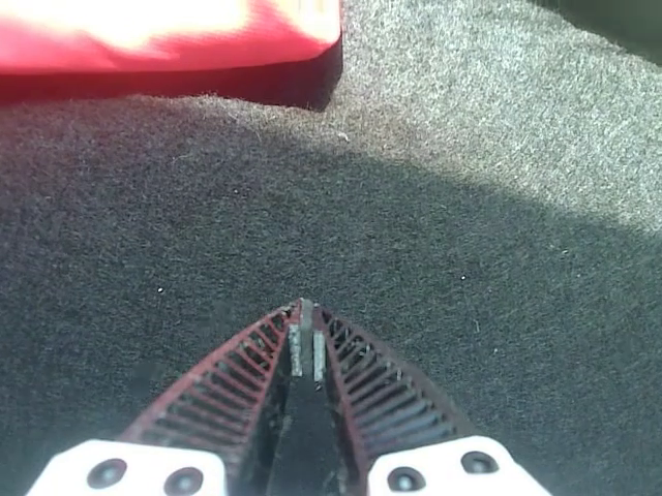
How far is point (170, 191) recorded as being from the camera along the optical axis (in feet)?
0.566

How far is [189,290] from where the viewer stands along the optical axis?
0.588 feet

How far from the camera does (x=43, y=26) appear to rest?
6.17 inches

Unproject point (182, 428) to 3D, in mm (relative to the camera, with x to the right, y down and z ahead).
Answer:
(-26, 33, 84)

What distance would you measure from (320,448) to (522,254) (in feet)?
0.369

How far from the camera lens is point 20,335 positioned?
0.588 ft

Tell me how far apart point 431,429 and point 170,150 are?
0.132m

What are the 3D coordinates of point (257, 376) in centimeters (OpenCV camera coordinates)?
(-1.5, 2.9, 10.2)

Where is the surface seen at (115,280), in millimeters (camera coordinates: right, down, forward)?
(-79, 15, 177)

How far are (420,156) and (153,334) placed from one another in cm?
12.2

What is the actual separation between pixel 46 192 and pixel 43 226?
1.2cm

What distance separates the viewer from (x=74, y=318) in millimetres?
179

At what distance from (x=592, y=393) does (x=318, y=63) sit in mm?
171

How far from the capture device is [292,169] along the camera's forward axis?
17.4 cm

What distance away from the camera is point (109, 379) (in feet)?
0.603

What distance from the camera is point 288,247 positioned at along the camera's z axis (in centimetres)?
17.8

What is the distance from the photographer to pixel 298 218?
0.177m

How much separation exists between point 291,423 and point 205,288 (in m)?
0.065
